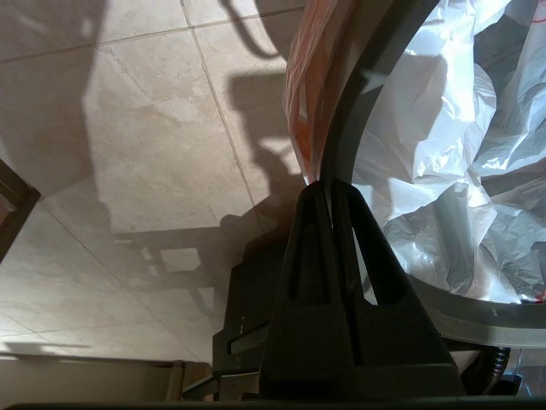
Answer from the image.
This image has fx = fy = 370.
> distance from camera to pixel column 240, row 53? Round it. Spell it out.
thirty-eight centimetres
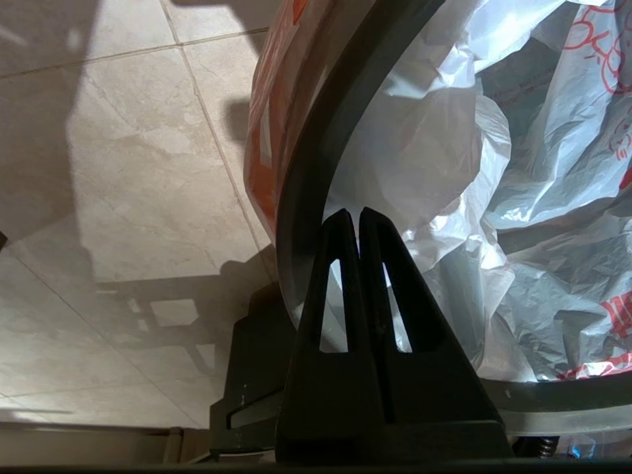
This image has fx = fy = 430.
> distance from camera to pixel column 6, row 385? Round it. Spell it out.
eighty-one centimetres
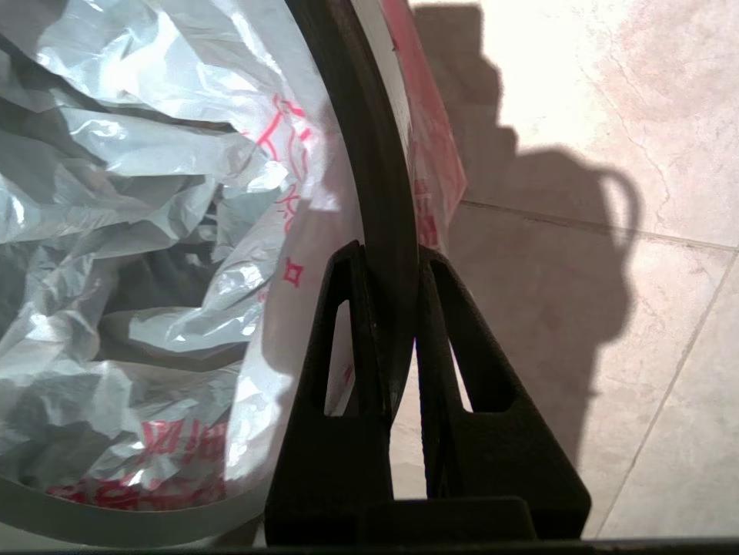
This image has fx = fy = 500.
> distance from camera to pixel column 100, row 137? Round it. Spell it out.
twenty-three centimetres
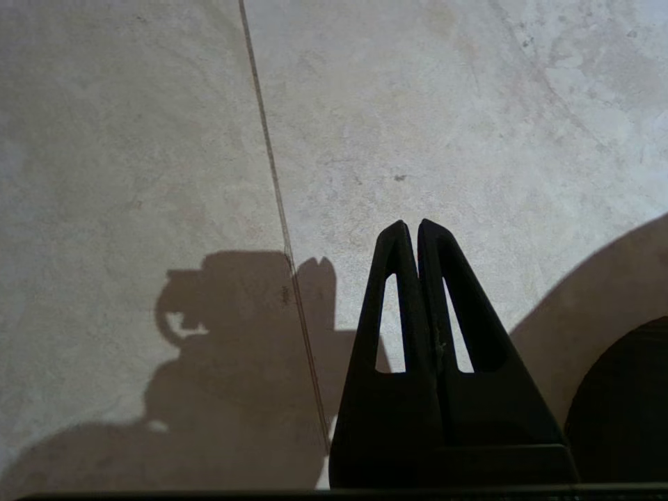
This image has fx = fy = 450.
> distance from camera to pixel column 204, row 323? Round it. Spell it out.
twenty-seven centimetres
